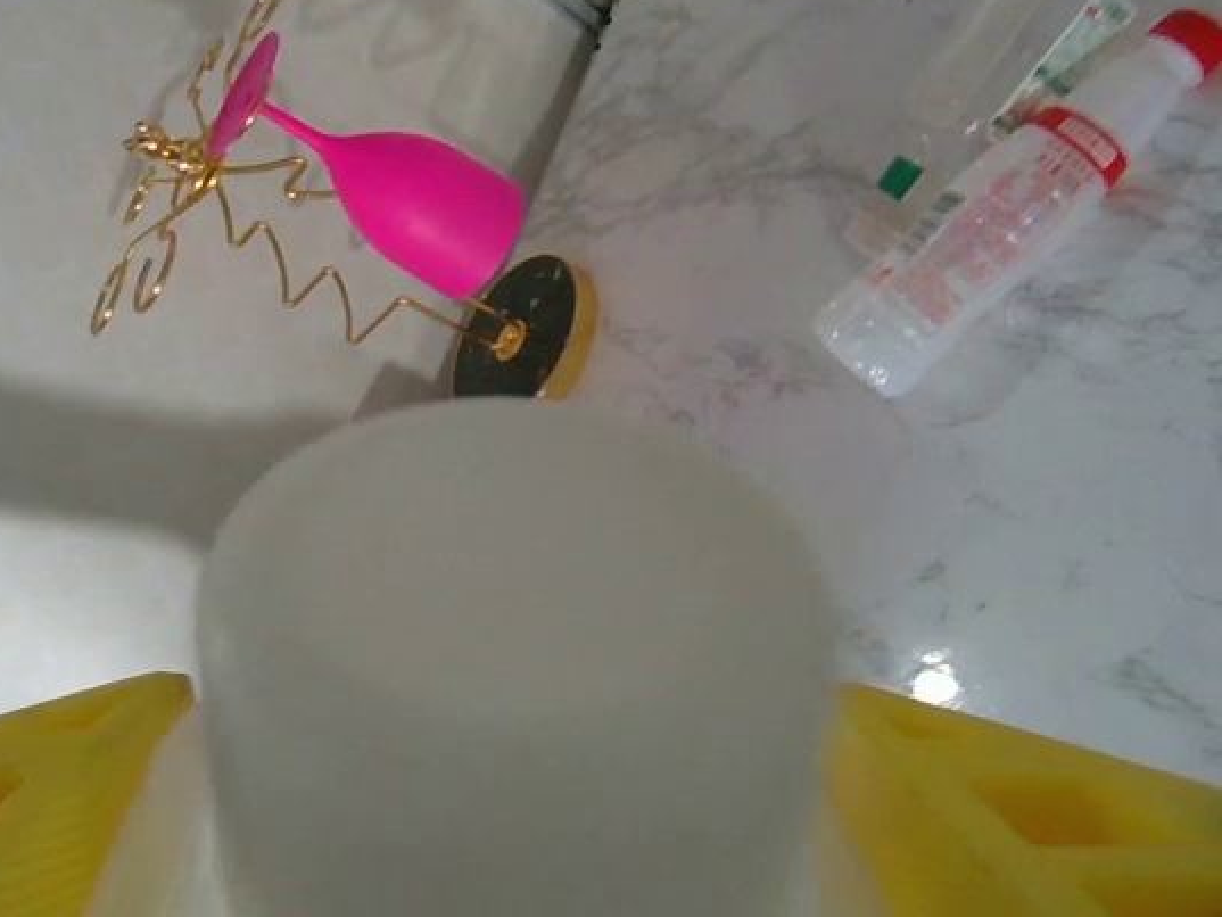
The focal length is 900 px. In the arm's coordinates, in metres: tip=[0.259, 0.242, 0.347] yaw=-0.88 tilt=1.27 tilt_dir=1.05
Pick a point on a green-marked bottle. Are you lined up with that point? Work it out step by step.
Green-marked bottle: at (1006, 64)
Spot straight below the gripper: (499, 724)
Gap right in the image ≈ 0.053 m
Gap up in the image ≈ 0.348 m
Image right, in the arm's axes = (cos(yaw), sin(yaw)) = (cos(-0.88), sin(-0.88)) = (0.637, -0.771)
Image up, in the arm's axes = (-sin(yaw), cos(yaw)) = (0.771, 0.637)
Move = gap right * image right + gap up * image up = 0.053 * (0.637, -0.771) + 0.348 * (0.771, 0.637) = (0.302, 0.181) m
Goal = tip + move = (0.259, 0.242) + (0.302, 0.181) = (0.561, 0.423) m
Length of the move = sqrt(0.302^2 + 0.181^2) = 0.352 m
Lined up (within 0.02 m)? 0.352 >= 0.02, so no
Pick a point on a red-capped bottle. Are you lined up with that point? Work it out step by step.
Red-capped bottle: at (1006, 212)
Spot straight below the gripper: (499, 724)
Gap right in the image ≈ 0.024 m
Gap up in the image ≈ 0.268 m
Image right, in the arm's axes = (cos(yaw), sin(yaw)) = (cos(-0.88), sin(-0.88)) = (0.637, -0.771)
Image up, in the arm's axes = (-sin(yaw), cos(yaw)) = (0.771, 0.637)
Move = gap right * image right + gap up * image up = 0.024 * (0.637, -0.771) + 0.268 * (0.771, 0.637) = (0.222, 0.152) m
Goal = tip + move = (0.259, 0.242) + (0.222, 0.152) = (0.481, 0.394) m
Length of the move = sqrt(0.222^2 + 0.152^2) = 0.269 m
Lined up (within 0.02 m)? 0.269 >= 0.02, so no
